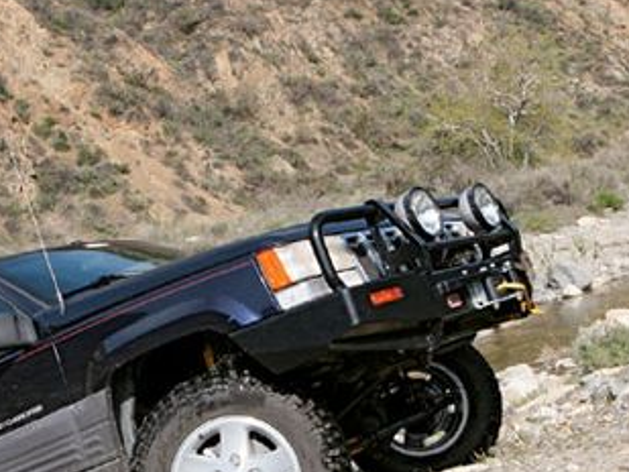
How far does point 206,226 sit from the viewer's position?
33.0 metres

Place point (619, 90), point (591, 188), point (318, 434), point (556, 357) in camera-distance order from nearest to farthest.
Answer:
point (318, 434)
point (556, 357)
point (591, 188)
point (619, 90)

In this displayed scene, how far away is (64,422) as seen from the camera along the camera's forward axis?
4596 mm

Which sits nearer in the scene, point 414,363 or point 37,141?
point 414,363

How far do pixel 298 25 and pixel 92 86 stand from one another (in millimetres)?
10747

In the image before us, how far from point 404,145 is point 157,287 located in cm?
3887

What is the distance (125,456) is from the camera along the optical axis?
456 centimetres

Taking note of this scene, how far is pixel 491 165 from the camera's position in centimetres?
3516

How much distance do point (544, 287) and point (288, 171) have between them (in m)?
24.4

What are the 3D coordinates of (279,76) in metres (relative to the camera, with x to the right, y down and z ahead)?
(-1.47, -6.63, 44.61)

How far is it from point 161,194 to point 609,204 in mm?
17802

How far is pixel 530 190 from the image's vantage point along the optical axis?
25.6 m

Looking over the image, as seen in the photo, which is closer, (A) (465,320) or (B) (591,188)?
(A) (465,320)

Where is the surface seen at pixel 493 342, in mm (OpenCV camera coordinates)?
(2177, 1309, 13056)

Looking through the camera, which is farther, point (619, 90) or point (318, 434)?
point (619, 90)

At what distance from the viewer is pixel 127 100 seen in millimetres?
40967

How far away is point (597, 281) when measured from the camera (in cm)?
1658

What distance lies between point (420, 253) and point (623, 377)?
371 centimetres

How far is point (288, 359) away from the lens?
14.0 ft

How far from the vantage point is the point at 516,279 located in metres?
5.13

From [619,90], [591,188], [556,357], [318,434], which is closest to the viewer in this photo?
[318,434]

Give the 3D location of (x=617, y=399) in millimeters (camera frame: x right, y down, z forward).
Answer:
(1802, 980, 6410)

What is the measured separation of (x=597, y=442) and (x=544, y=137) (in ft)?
118
